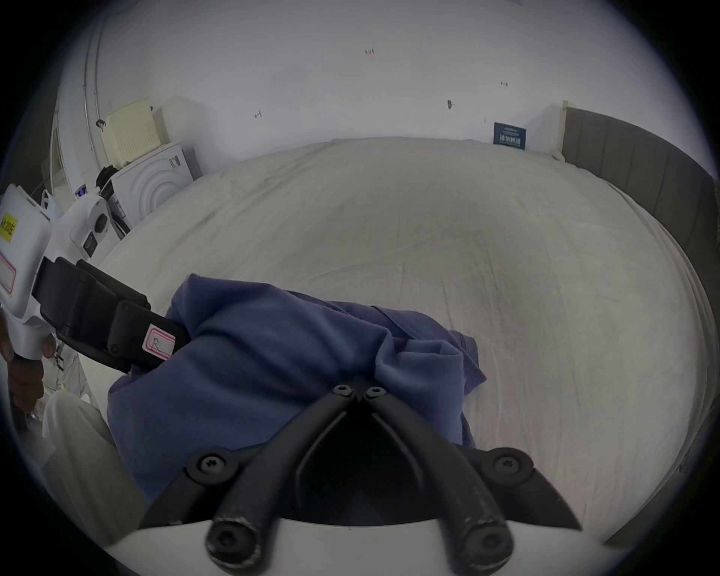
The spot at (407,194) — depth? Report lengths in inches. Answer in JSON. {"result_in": 11.2}
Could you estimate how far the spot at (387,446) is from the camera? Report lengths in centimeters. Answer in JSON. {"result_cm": 6.7}
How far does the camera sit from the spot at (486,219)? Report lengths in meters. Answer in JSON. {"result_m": 0.222}
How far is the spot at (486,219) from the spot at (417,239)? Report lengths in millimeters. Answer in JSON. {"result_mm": 102}
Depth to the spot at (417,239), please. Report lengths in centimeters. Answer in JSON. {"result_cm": 20.9}
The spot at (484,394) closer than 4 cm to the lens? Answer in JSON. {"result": false}
